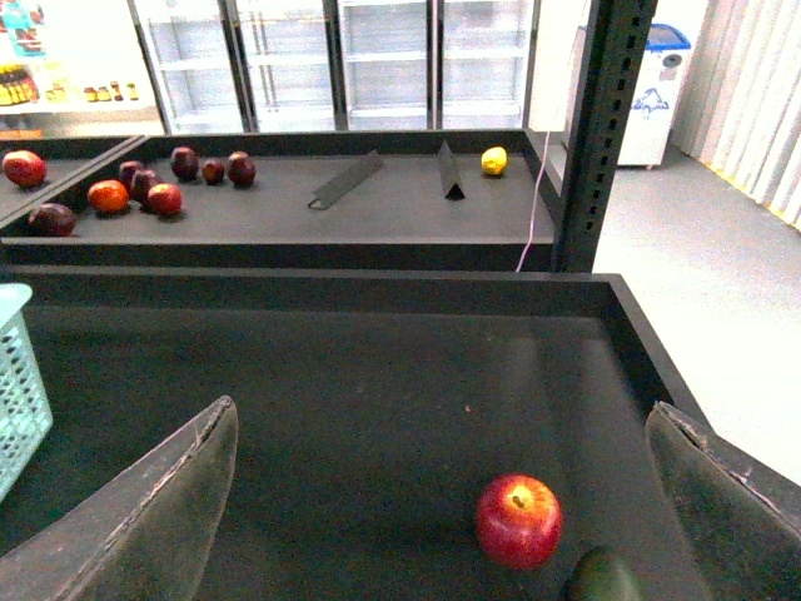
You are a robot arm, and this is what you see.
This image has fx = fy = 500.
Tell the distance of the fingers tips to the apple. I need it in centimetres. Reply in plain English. I estimate 39.2 cm.
